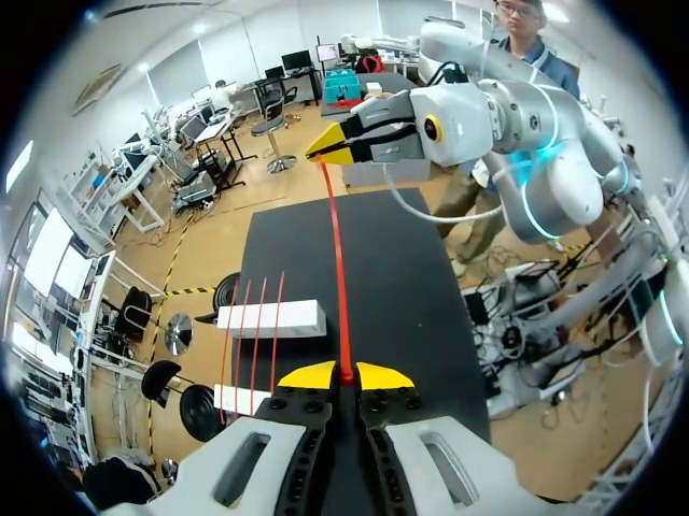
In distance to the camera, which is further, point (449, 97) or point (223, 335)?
point (223, 335)

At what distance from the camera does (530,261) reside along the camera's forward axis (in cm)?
144.0

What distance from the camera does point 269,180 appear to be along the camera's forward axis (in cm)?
231.7

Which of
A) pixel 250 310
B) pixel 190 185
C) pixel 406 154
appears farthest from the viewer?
pixel 190 185

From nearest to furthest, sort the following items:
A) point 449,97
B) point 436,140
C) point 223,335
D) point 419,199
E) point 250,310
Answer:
point 449,97
point 436,140
point 250,310
point 419,199
point 223,335

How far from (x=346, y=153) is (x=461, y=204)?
1.012m

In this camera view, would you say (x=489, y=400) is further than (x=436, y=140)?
Yes

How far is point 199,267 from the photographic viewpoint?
5.861 feet

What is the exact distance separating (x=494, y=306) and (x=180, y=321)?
232.2cm

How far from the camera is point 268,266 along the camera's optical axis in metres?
0.731

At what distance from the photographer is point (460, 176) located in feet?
3.076

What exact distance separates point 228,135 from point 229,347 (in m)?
3.656

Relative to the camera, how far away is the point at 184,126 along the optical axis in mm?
1520

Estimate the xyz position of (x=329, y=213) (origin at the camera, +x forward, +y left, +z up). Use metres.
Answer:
(0.826, 0.072, 0.194)

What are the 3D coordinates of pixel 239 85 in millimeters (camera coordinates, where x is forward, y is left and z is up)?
(3193, 2285, 3757)

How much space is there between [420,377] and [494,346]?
880 mm

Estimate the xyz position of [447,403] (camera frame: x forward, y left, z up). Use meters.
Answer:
(0.458, -0.245, -0.347)

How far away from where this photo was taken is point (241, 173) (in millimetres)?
2498

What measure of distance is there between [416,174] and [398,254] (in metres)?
1.490

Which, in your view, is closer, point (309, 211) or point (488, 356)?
point (309, 211)

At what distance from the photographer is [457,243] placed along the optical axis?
159.2 centimetres

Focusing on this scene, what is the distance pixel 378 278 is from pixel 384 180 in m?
1.511

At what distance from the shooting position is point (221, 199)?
227.7cm
